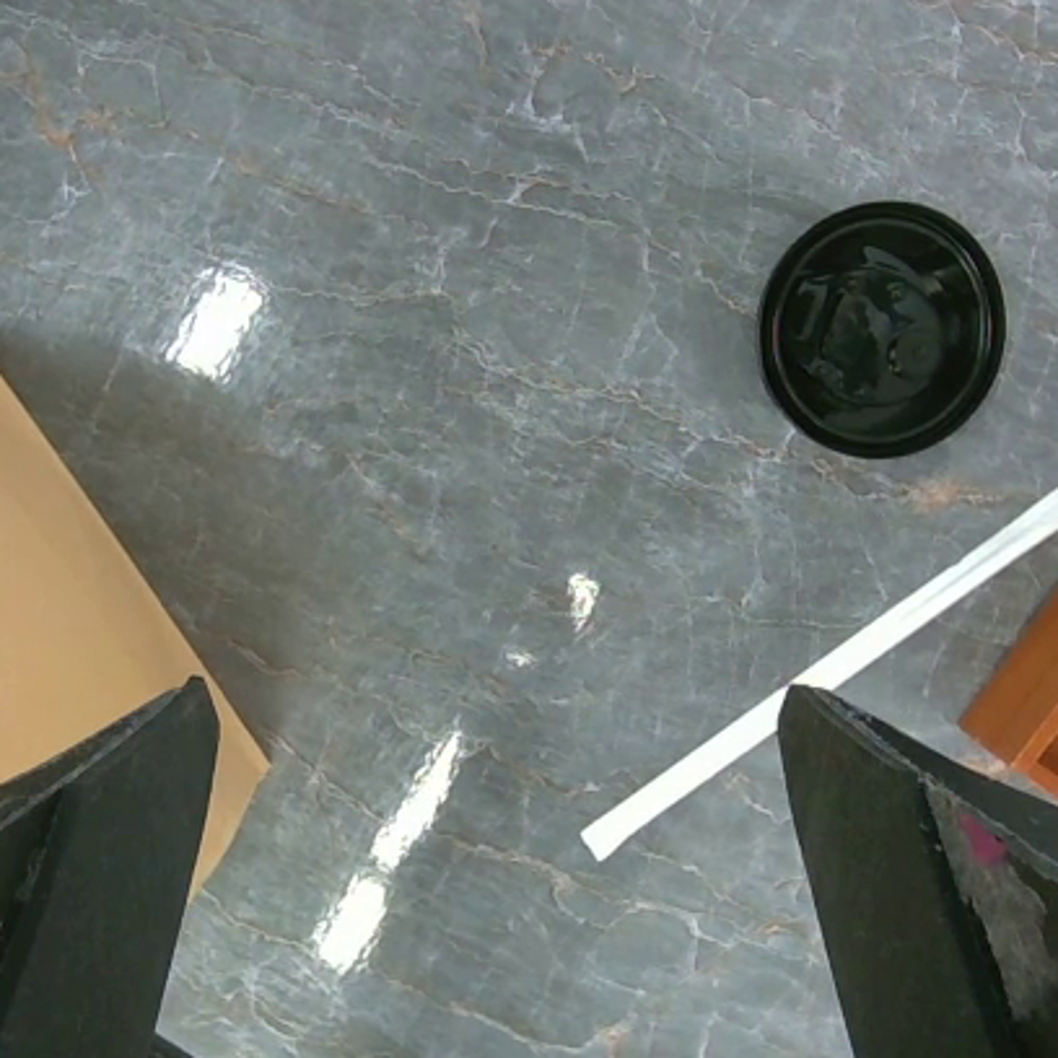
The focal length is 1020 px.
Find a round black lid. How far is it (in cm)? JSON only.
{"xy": [885, 299], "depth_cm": 37.5}
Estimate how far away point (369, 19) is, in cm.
37.2
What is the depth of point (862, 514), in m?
0.392
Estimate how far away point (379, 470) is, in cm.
39.6
